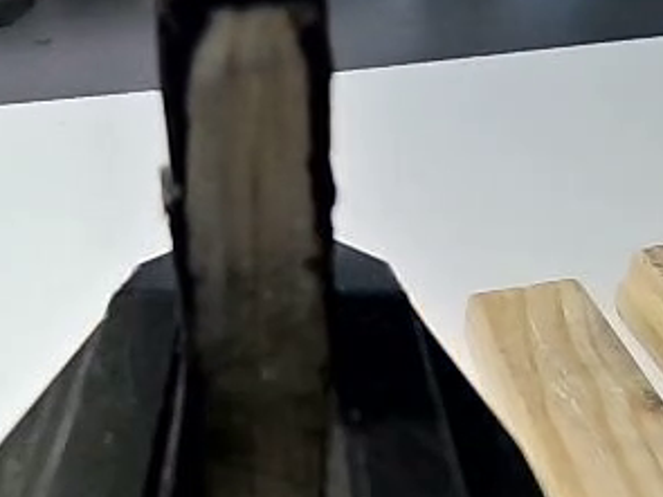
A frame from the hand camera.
farther target (pixel (180, 185), pixel (520, 183)): pixel (520, 183)
more distant of pixel (313, 347) / pixel (594, 493): pixel (594, 493)
nearer to lens (pixel (34, 118) / pixel (237, 340)): pixel (237, 340)
depth of pixel (275, 432): 2.7 inches
distance pixel (594, 493) to pixel (180, 185): 5.4 inches
